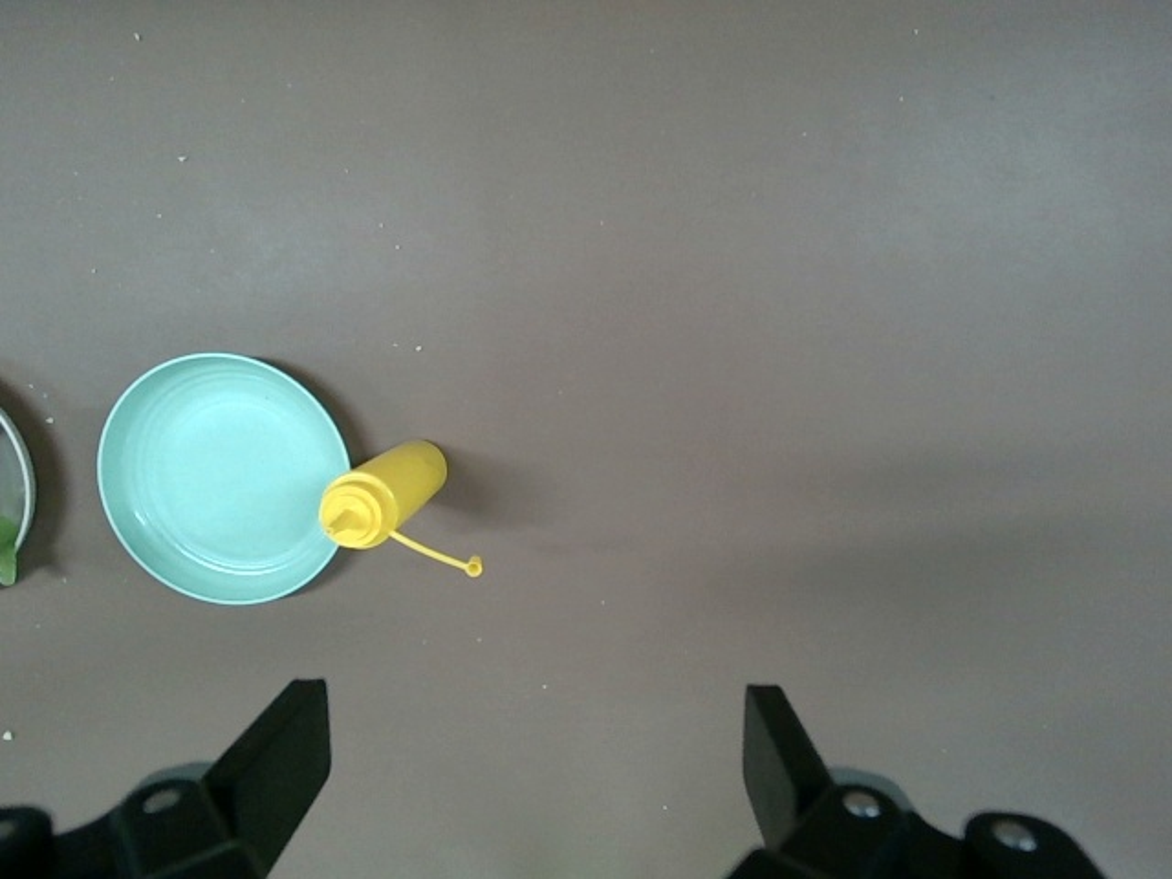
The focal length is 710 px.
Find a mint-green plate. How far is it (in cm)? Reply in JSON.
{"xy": [222, 478], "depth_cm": 56.1}
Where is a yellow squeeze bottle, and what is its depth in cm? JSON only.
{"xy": [381, 502], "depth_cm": 41.3}
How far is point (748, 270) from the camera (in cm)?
52.9
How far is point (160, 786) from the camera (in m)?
0.107
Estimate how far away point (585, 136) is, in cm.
51.5
